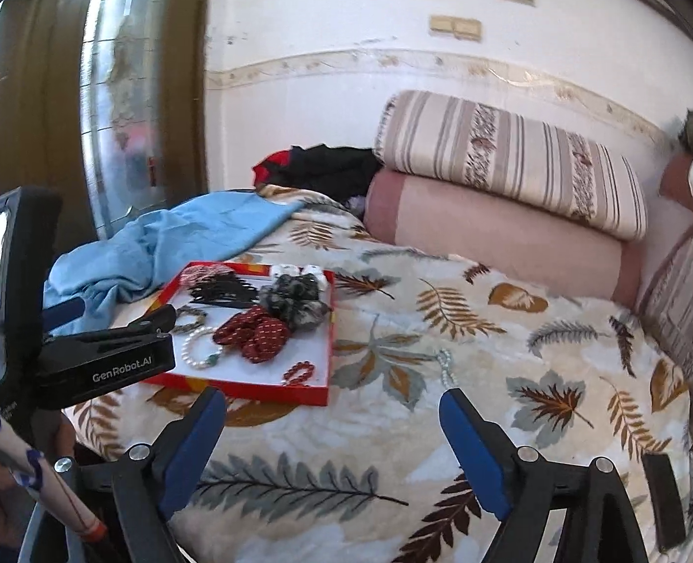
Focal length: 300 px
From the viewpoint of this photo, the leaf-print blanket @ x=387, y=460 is 24.7 cm away.
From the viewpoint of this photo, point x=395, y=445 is 26.4 cm away.
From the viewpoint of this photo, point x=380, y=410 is 30.4 cm away.
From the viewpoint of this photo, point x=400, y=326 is 44.0 cm away.
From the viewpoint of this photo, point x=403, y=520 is 19.1 cm away.
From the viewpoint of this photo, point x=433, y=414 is 30.2 cm away.
